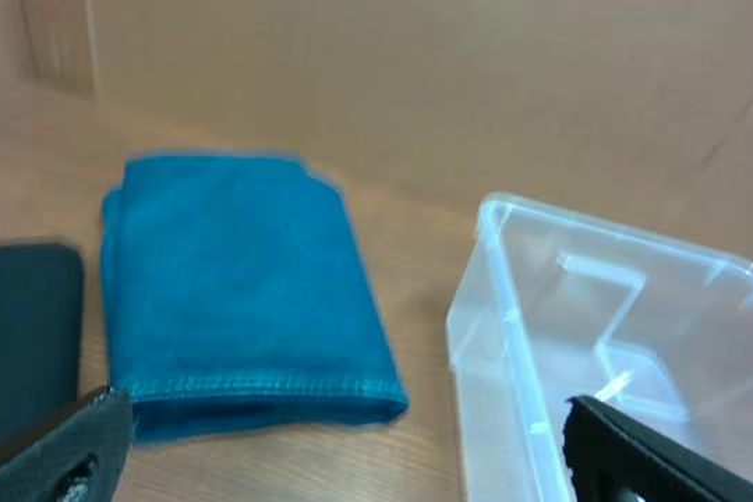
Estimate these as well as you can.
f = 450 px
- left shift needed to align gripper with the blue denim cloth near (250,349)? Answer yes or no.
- Yes.
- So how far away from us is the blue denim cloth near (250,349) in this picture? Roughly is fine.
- 12 inches.
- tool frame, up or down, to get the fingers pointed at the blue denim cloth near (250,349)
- Down.
